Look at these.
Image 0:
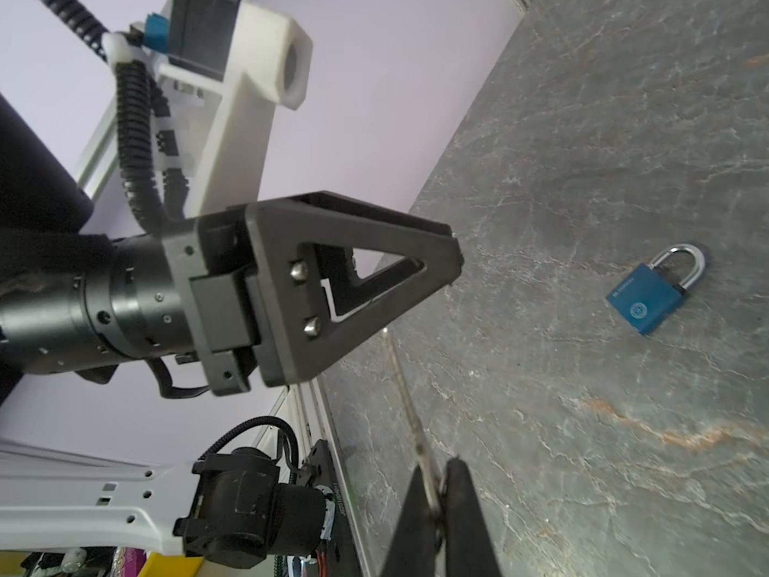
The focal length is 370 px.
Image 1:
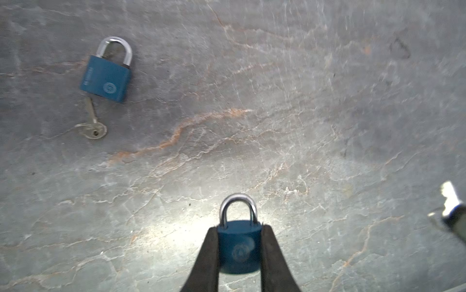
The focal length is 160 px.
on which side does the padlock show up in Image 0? right
